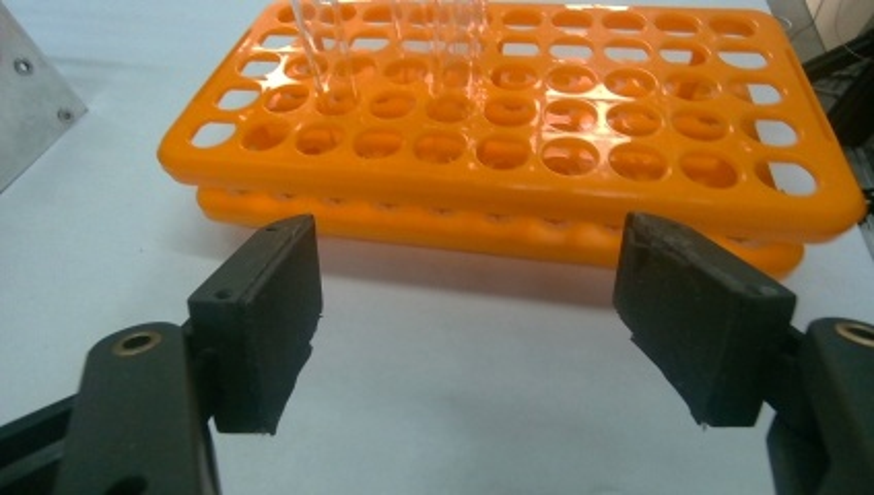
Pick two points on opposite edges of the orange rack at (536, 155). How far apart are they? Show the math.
True size ≈ 24.0 cm
Edges: (186, 108), (839, 148)
Apparent size = sqrt((839 - 186)^2 + (148 - 108)^2) = 654 px
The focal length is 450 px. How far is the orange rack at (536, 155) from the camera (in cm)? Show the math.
Depth = focal length * true size / apparent size = 450 * 24.0 / 654 = 16.5 cm
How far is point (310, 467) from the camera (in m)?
0.146
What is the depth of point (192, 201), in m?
0.221
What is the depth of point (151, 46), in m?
0.313
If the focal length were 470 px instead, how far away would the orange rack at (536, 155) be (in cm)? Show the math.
Depth = focal length * true size / apparent size = 470 * 24.0 / 654 = 17.2 cm
